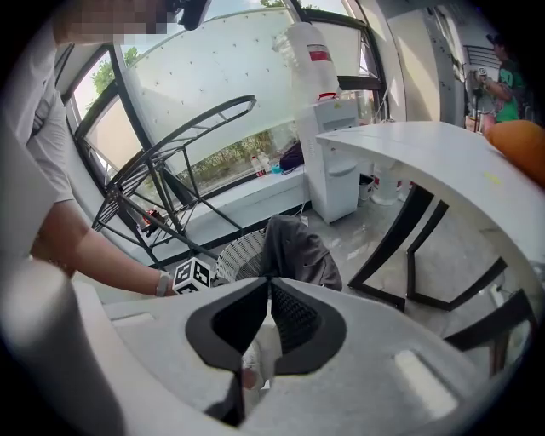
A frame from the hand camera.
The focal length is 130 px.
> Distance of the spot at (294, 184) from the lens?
The picture puts the spot at (294, 184) at a depth of 105.1 cm.
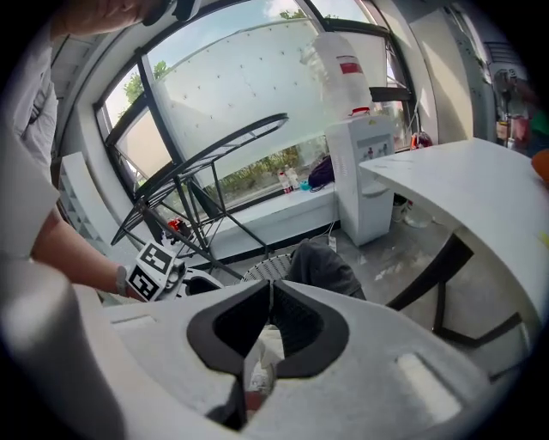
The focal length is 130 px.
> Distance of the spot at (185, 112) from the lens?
The picture puts the spot at (185, 112) at a depth of 85.8 cm.
